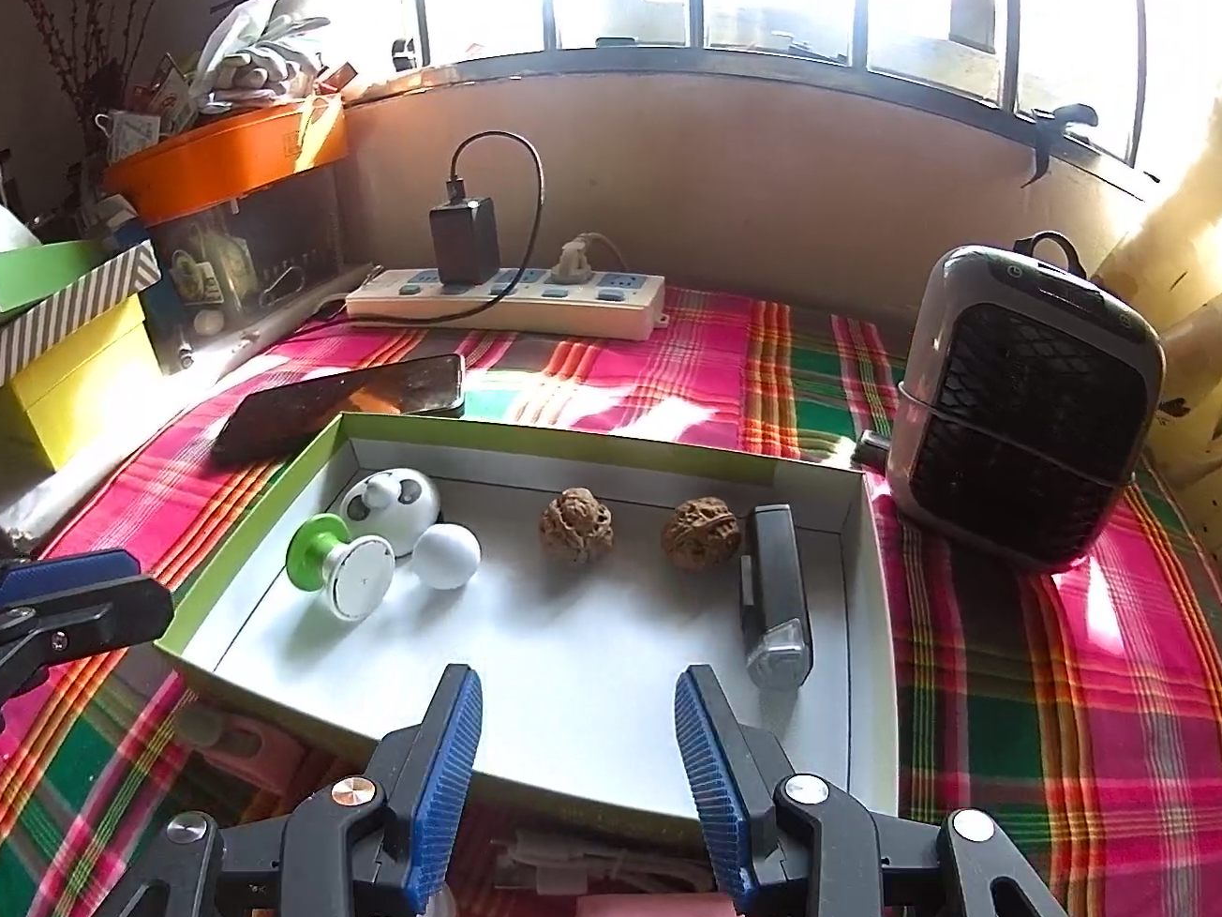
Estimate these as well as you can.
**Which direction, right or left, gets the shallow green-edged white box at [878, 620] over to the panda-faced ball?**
Left.

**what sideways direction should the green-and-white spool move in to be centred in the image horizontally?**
Right.

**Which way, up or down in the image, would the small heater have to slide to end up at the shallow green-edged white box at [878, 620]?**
Down.

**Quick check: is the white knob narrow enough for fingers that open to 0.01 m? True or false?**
False.

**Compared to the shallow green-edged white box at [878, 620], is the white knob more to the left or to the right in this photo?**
Left.

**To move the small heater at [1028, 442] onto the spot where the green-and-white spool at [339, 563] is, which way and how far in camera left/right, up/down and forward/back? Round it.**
0.26 m to the left, 0.05 m down and 0.02 m forward.

